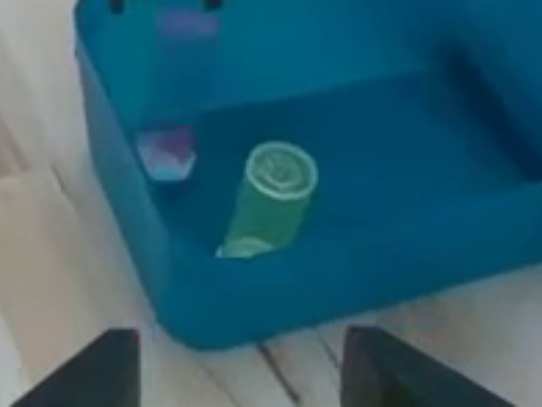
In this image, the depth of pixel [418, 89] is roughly 41.1 centimeters.
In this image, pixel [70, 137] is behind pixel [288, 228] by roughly 6.5 centimeters.
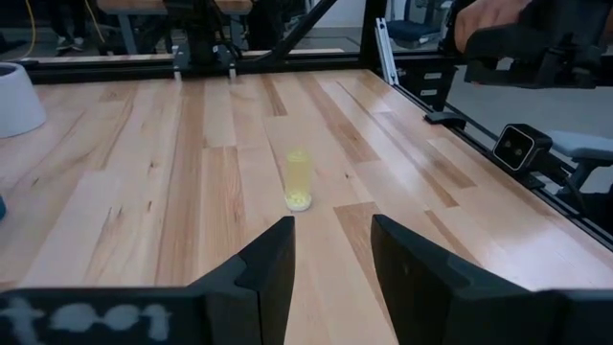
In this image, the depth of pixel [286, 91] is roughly 58.1 centimeters.
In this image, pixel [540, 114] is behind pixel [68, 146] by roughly 220.3 centimeters.
